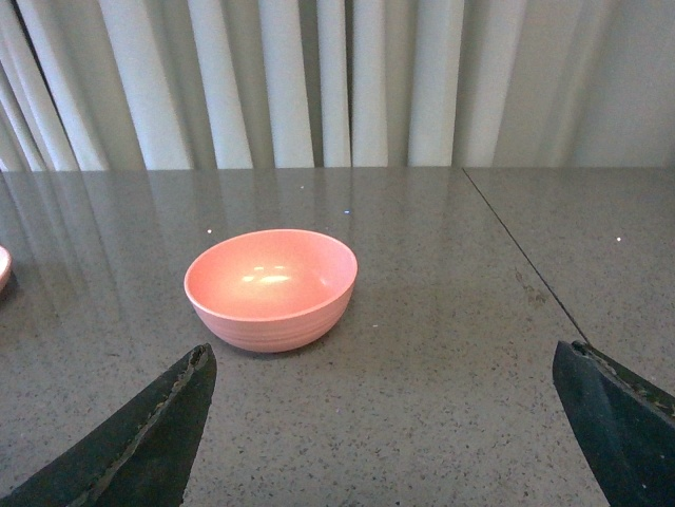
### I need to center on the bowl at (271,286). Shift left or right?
left

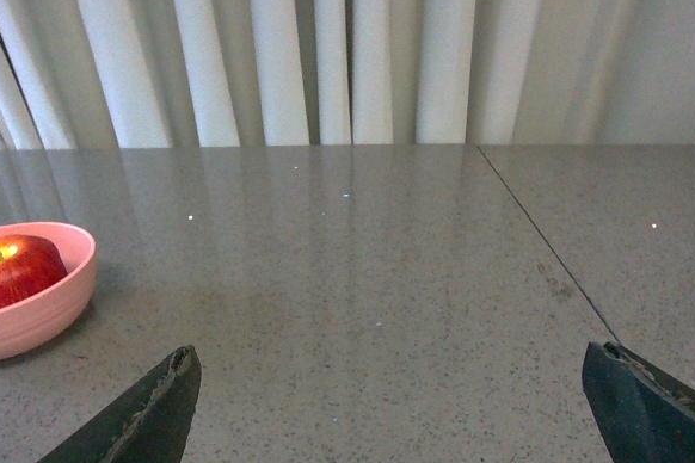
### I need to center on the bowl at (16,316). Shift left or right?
left

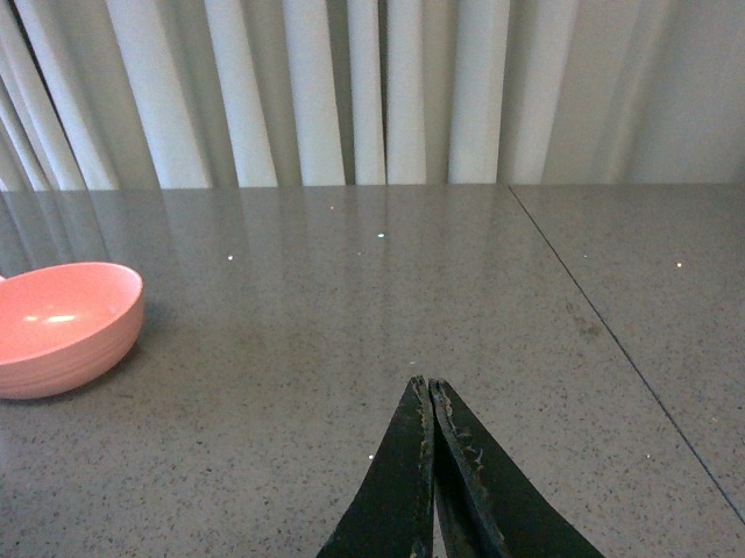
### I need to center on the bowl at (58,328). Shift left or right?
left

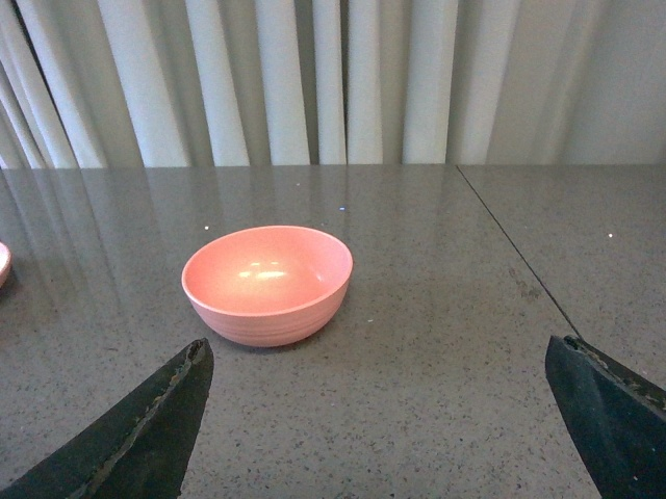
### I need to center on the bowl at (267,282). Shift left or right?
left

